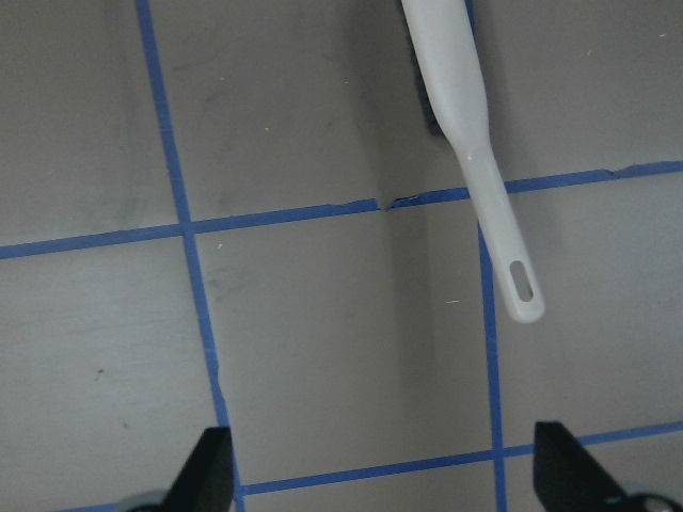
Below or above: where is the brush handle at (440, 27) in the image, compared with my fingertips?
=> above
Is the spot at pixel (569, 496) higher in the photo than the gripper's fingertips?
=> no
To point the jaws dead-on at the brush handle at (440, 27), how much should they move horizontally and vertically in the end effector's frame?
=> right 5.0 centimeters, then up 19.2 centimeters
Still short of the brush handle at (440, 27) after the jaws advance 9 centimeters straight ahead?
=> yes
